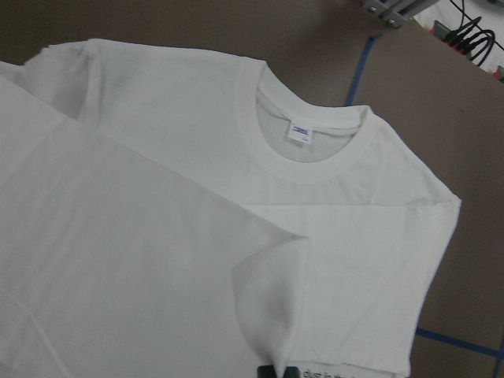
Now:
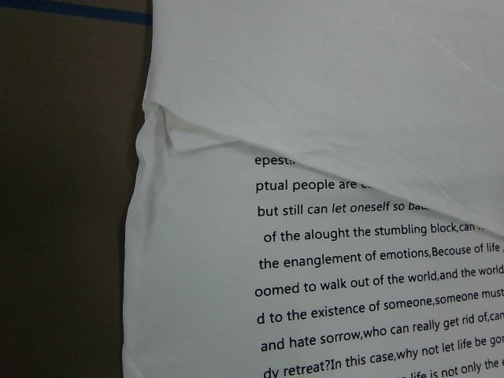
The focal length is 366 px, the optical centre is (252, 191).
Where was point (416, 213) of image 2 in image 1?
out of view
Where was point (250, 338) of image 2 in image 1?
out of view
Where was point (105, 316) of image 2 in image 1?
out of view
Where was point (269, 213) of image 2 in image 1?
out of view
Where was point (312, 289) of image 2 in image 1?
out of view
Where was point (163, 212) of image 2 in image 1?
out of view
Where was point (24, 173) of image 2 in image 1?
out of view
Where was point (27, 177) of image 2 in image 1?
out of view
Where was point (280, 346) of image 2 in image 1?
out of view
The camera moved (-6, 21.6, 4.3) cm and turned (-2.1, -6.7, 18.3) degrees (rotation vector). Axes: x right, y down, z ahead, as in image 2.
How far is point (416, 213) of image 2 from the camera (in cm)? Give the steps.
In image 1: out of view, so can't triangulate
Estimated depth ≈ 35.1 cm
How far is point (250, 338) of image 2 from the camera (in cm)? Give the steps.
In image 1: out of view, so can't triangulate
Estimated depth ≈ 30.2 cm
